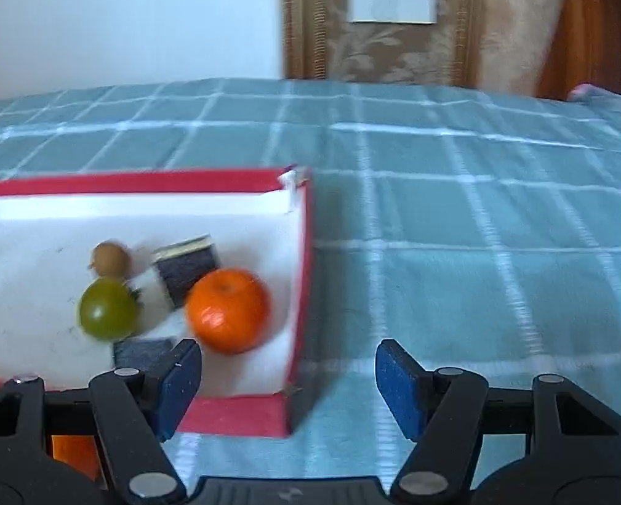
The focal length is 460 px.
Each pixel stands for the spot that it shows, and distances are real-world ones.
Q: Estimate the distance that separates the spot at pixel (36, 239) and the spot at pixel (347, 394). Use a full sentence.
A: The real-world distance between the spot at pixel (36, 239) and the spot at pixel (347, 394) is approximately 25.0 cm.
Q: distance camera the spot at pixel (347, 394)
Use a full sentence.
A: The spot at pixel (347, 394) lies at roughly 21.4 cm from the camera.
Q: As seen in the photo, which lies farther from the camera: the spot at pixel (408, 370) or the spot at pixel (116, 4)? Use a full sentence.
A: Comparing the spot at pixel (116, 4) and the spot at pixel (408, 370), the more distant object is the spot at pixel (116, 4).
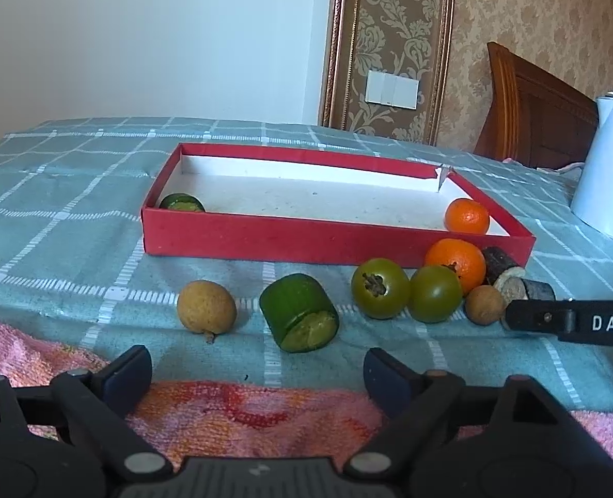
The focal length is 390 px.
Q: Estimate the distance that separates the spot at pixel (102, 158) and the spot at pixel (89, 31). Use a full sentence.
A: The real-world distance between the spot at pixel (102, 158) and the spot at pixel (89, 31) is approximately 54.7 cm.
Q: distance camera the spot at pixel (188, 188)
Use a full sentence.
A: The spot at pixel (188, 188) lies at roughly 35.2 cm from the camera.
Q: As seen in the photo, which lies farther from the camera: the spot at pixel (295, 427) or the spot at pixel (557, 147)? Use a full sentence.
A: Comparing the spot at pixel (557, 147) and the spot at pixel (295, 427), the more distant object is the spot at pixel (557, 147).
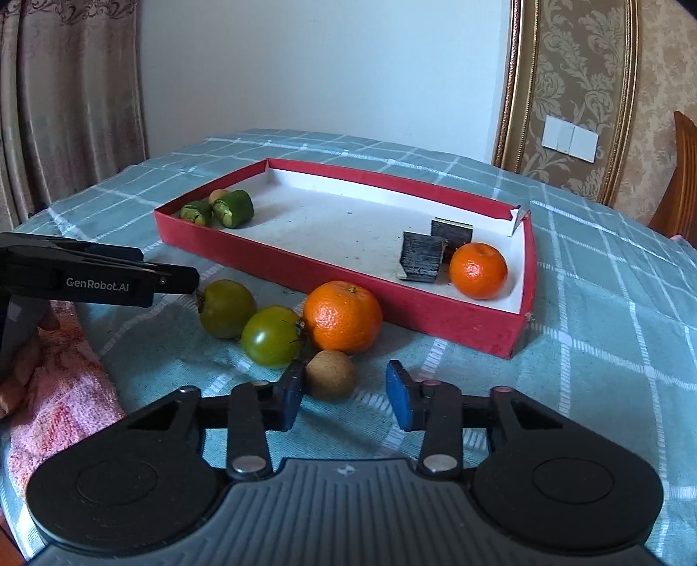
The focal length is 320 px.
Q: Estimate the distance that separates the spot at pixel (203, 549) and the spot at pixel (527, 184). Use a full sentence.
A: The real-world distance between the spot at pixel (203, 549) and the spot at pixel (527, 184) is approximately 62.7 cm.
Q: distance camera the spot at pixel (442, 127)
Use a full sentence.
A: The spot at pixel (442, 127) lies at roughly 79.4 cm from the camera.
Q: As seen in the photo, which lies farther from the camera: the spot at pixel (234, 148) or the spot at pixel (111, 502)? Use a full sentence.
A: Comparing the spot at pixel (111, 502) and the spot at pixel (234, 148), the more distant object is the spot at pixel (234, 148).
